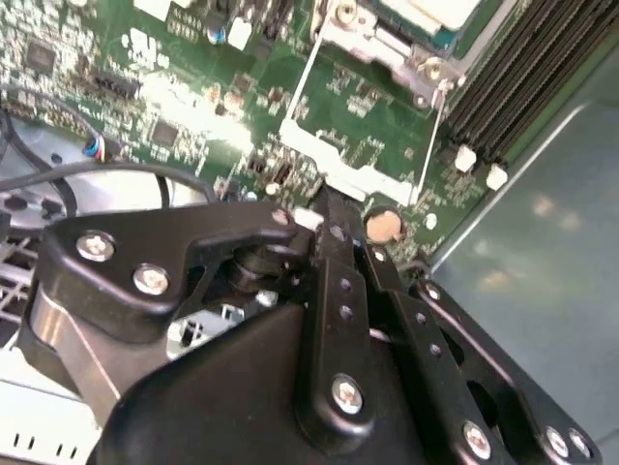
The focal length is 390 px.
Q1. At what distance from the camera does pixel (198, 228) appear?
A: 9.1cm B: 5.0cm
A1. A

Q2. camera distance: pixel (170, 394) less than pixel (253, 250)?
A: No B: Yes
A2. B

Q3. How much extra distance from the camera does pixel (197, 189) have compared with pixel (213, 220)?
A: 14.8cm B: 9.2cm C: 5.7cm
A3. B

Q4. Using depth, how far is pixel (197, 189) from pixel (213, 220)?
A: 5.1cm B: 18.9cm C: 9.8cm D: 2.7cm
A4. C

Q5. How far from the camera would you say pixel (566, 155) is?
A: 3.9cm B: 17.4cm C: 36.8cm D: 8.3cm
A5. B

